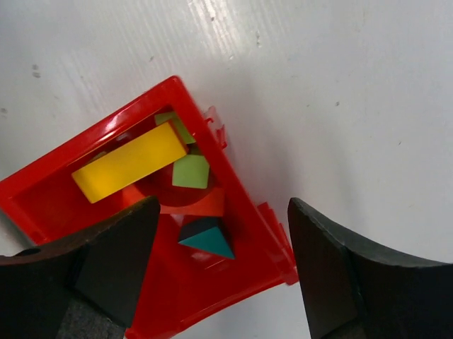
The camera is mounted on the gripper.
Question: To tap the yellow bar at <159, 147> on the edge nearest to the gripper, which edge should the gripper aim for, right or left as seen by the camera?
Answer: right

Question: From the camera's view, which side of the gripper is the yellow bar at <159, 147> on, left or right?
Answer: left

